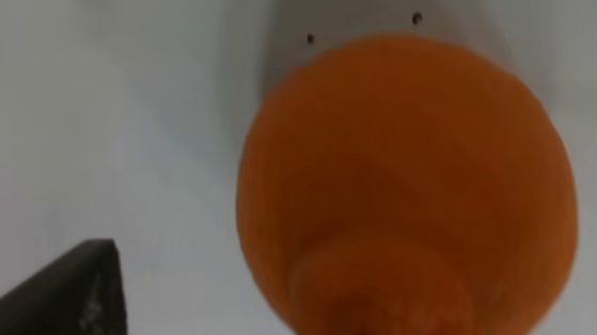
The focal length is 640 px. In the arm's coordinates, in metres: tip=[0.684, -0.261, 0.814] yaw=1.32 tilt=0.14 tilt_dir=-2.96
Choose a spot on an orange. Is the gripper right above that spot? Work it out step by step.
Orange: pixel (405, 202)
Going straight down, the gripper lands at: (364, 286)
Offset right in the image ≈ 0.007 m
Offset up in the image ≈ 0.011 m
Image right, in the arm's axes = (cos(yaw), sin(yaw)) = (cos(1.32), sin(1.32)) = (0.248, 0.969)
Image up, in the arm's axes = (-sin(yaw), cos(yaw)) = (-0.969, 0.248)
Move = offset right * image right + offset up * image up = 0.007 * (0.248, 0.969) + 0.011 * (-0.969, 0.248) = (-0.009, 0.010) m
Target = tip + move = (0.684, -0.261) + (-0.009, 0.010) = (0.675, -0.251) m
Distance to move = sqrt((-0.009)^2 + 0.010^2) = 0.013 m
Lined up (within 0.02 m)? 0.013 < 0.02, so yes
